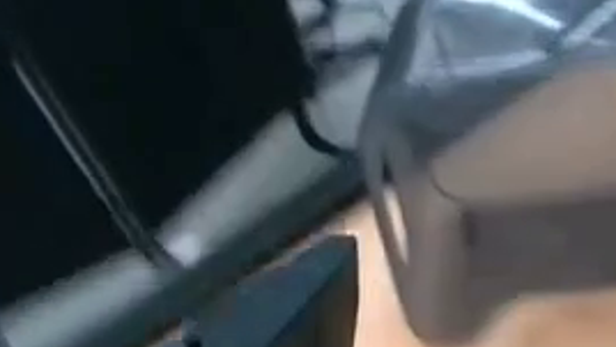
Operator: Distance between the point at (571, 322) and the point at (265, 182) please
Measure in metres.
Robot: about 1.4 meters
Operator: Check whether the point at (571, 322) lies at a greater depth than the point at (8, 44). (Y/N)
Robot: N
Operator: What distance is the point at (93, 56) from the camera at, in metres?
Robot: about 1.4 meters
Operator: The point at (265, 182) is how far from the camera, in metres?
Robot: about 1.7 meters
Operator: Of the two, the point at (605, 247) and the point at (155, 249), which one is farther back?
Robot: the point at (155, 249)
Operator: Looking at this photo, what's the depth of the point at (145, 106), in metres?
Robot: about 1.5 meters
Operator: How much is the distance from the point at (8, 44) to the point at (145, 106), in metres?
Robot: about 0.3 meters
